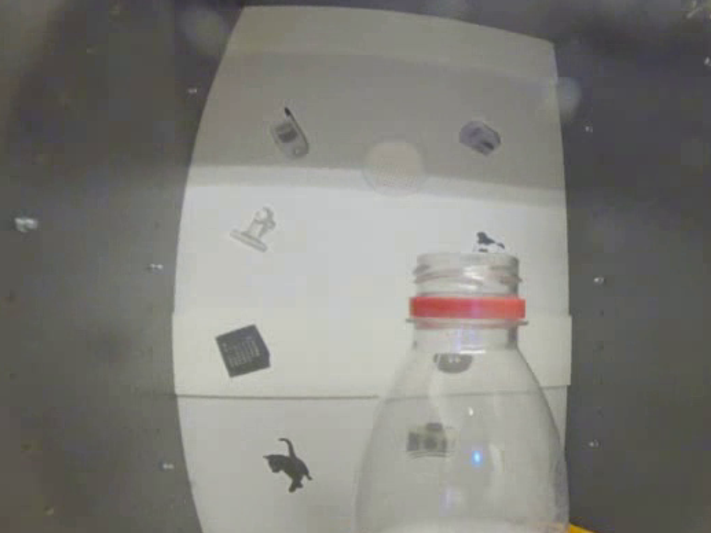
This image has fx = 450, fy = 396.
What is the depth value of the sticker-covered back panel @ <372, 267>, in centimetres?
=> 37.8 cm
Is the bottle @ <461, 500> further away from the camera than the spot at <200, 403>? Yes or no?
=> No
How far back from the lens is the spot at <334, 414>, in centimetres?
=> 35.3 cm
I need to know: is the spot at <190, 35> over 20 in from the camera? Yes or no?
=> No
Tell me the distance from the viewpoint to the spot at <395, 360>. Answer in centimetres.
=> 36.3 cm
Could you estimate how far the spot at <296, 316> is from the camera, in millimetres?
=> 365 mm
